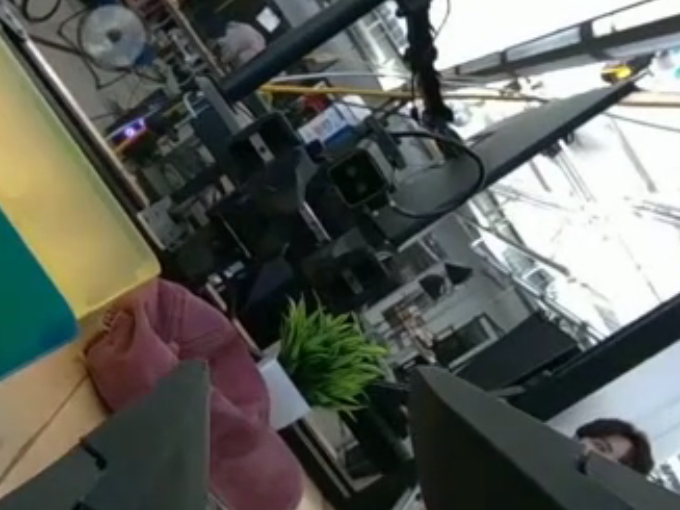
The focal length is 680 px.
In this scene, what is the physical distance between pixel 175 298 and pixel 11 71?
0.802 ft

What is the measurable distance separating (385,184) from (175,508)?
585mm

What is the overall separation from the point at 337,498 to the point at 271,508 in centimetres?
25.5

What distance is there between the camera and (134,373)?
479mm

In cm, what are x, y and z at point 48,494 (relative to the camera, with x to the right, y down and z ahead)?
(-2.8, 2.3, 6.0)

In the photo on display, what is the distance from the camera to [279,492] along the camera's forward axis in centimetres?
65.0

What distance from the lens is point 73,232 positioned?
0.511 metres

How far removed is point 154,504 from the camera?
64 millimetres

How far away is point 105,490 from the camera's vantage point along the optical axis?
2.44 inches

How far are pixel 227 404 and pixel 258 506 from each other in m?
0.129

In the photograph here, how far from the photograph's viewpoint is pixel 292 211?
695 mm

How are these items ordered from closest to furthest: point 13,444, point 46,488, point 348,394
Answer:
point 46,488, point 13,444, point 348,394

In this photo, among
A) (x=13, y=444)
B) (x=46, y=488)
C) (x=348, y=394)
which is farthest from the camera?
(x=348, y=394)

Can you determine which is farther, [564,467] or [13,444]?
[13,444]

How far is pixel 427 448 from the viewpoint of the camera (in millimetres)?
98

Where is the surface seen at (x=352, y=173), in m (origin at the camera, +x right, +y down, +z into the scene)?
(0.010, -0.081, 0.687)

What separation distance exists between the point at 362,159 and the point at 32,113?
0.993 feet

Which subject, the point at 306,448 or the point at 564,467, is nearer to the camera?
the point at 564,467

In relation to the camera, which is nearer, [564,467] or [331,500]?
[564,467]

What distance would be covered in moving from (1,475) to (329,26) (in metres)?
0.891

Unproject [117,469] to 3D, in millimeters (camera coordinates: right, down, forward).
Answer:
(-23, 22, 66)

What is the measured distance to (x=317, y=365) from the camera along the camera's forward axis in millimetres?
779

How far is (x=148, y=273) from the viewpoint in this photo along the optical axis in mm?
542
